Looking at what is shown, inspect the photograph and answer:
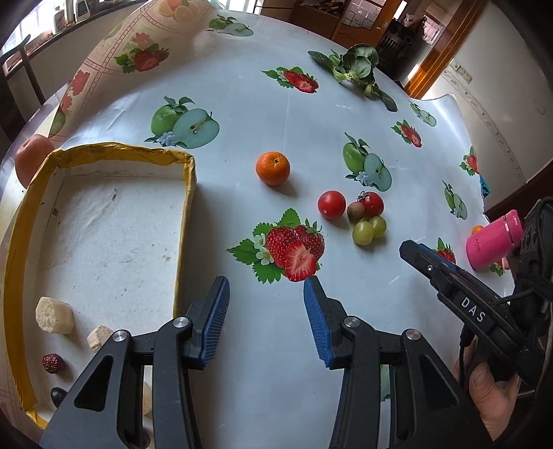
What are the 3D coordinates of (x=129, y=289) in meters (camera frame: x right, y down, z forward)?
(-0.119, 0.055, 0.152)

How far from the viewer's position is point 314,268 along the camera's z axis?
0.20m

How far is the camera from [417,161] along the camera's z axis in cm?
31.1

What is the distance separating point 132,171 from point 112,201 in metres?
0.04

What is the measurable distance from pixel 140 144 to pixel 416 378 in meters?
0.30

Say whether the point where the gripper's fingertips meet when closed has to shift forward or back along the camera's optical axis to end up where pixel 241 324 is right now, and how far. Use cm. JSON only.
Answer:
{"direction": "forward", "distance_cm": 3.6}

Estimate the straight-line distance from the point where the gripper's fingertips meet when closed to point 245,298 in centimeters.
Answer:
5.6

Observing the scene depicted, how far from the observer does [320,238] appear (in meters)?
0.22

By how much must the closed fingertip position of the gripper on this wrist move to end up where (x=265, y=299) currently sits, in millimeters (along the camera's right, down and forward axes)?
(0, 29, 49)

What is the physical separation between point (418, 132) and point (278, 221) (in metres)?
0.41

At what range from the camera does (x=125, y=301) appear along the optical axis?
147 millimetres

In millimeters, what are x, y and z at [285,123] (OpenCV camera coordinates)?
(25, -134, 253)

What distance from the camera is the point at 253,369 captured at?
0.495 feet

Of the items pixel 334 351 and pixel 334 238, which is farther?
pixel 334 238

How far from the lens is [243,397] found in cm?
13.7

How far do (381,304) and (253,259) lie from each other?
0.486 ft

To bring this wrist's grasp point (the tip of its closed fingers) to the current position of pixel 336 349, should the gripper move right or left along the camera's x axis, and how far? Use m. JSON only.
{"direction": "right", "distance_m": 0.026}

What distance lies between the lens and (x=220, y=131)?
23.3 centimetres

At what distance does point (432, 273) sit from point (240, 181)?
20.2 centimetres

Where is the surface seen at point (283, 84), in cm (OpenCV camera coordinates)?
(2.7, -21.2, 26.7)

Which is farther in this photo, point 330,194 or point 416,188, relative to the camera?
point 416,188

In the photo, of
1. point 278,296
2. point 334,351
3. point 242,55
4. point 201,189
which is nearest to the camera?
point 334,351

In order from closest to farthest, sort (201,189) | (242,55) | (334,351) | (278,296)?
1. (334,351)
2. (278,296)
3. (201,189)
4. (242,55)

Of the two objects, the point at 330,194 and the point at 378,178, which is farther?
the point at 378,178

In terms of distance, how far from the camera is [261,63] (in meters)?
0.27

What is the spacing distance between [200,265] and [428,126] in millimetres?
589

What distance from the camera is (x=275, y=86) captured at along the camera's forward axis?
26.2cm
